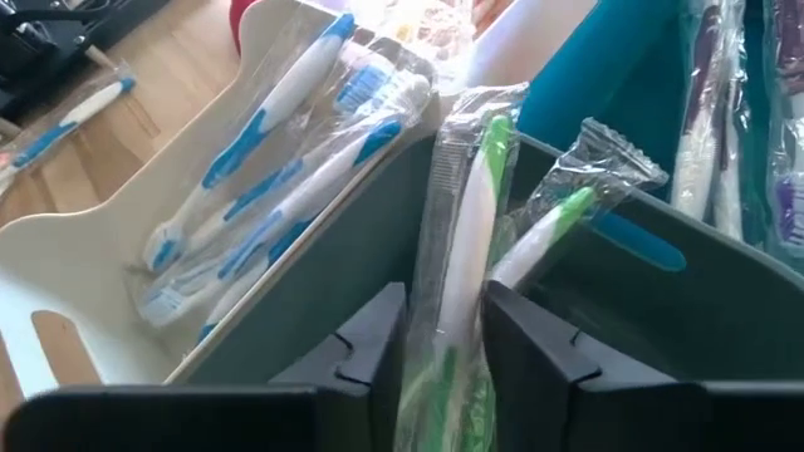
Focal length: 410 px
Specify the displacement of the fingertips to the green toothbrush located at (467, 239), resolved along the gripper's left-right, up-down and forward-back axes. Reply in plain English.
To get to the green toothbrush located at (467, 239): 0.6 centimetres right, 1.0 centimetres up and 1.5 centimetres forward.
